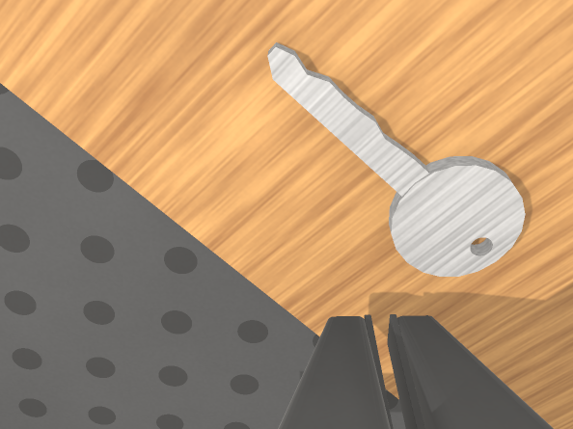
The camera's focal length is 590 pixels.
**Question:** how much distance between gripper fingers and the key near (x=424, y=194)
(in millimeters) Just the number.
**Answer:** 25

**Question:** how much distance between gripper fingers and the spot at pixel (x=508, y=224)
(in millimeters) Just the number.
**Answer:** 29

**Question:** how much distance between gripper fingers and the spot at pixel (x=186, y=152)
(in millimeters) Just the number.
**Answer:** 46

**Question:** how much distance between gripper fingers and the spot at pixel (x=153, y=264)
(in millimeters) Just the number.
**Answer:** 45

